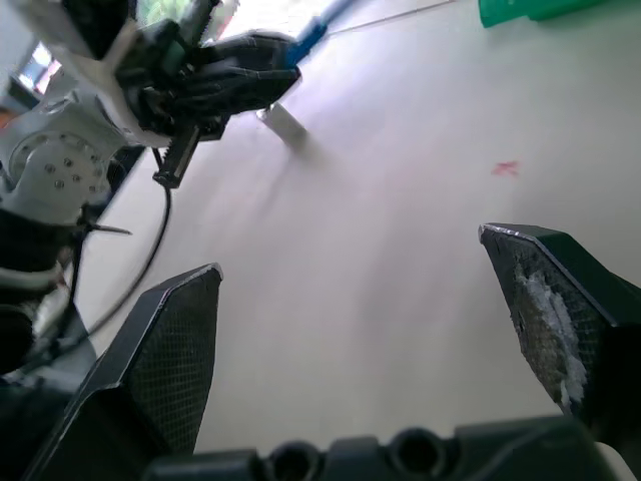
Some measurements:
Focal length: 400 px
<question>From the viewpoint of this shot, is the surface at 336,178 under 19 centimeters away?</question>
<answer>No</answer>
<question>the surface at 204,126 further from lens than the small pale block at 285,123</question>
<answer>No</answer>
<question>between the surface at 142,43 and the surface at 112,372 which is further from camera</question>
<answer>The surface at 142,43, it's more distant.</answer>
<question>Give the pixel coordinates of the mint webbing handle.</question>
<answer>I don't see a mint webbing handle.</answer>
